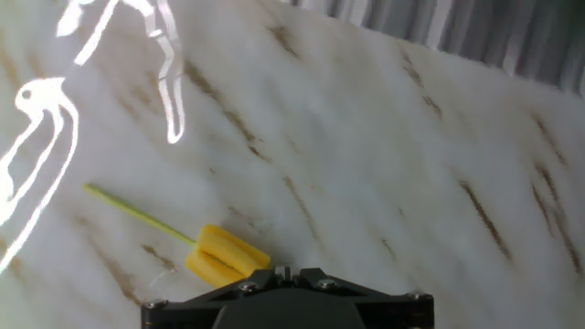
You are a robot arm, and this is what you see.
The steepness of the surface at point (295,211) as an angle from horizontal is 0°.
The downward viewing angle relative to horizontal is 89°.
